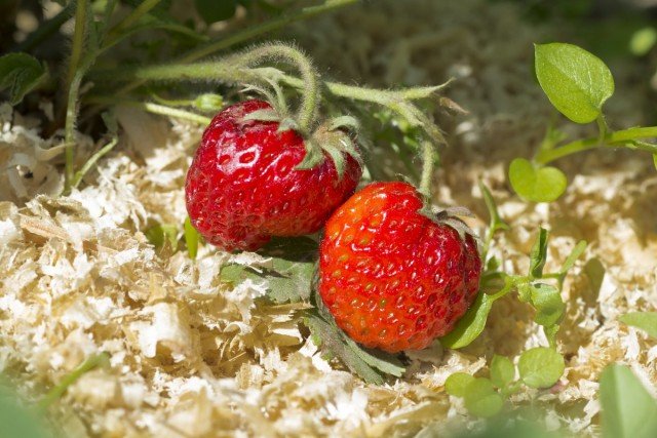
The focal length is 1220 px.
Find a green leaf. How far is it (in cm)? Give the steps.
Pixel: (349, 348)
Opposite edges: (306, 315), (397, 376)
Size in the image = sqrt((397 - 306)^2 + (376 - 315)^2) = 110 px
Real size ≈ 2.0 cm
Distance from the camera = focal length * real size / size in the image = 1220 * 2.0 / 110 = 22.2 cm
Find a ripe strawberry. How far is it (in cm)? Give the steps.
Pixel: (261, 181)
Opposite edges: (187, 181), (357, 181)
Size in the image = 357 - 187 = 170 px
Real size ≈ 3.0 cm
Distance from the camera = focal length * real size / size in the image = 1220 * 3.0 / 170 = 21.5 cm
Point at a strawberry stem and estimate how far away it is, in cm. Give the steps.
Pixel: (303, 70)
Opposite edges: (261, 46), (316, 113)
Size in the image = sqrt((316 - 261)^2 + (113 - 46)^2) = 87 px
Real size ≈ 1.5 cm
Distance from the camera = focal length * real size / size in the image = 1220 * 1.5 / 87 = 21.0 cm
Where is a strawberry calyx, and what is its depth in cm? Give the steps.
Pixel: (316, 140)
Opposite edges: (254, 111), (361, 158)
Size in the image = sqrt((361 - 254)^2 + (158 - 111)^2) = 117 px
Real size ≈ 2.1 cm
Distance from the camera = focal length * real size / size in the image = 1220 * 2.1 / 117 = 21.9 cm
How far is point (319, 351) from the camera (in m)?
0.220
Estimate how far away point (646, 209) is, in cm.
27.2
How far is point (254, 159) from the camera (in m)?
0.210
